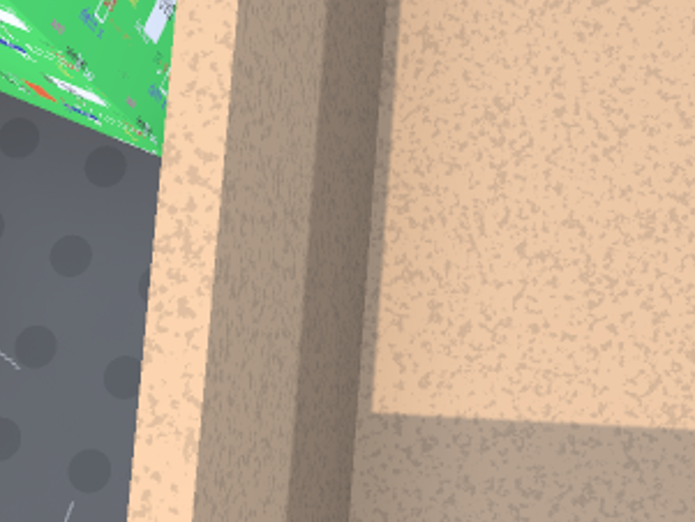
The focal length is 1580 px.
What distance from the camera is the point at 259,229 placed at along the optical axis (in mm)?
309

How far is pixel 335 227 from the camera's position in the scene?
15.43 inches

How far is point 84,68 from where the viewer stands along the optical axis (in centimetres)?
38.5

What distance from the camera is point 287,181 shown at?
0.333 m

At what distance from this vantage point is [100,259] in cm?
46.0

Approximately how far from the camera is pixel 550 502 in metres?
0.423

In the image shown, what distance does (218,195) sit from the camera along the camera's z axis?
0.279 meters
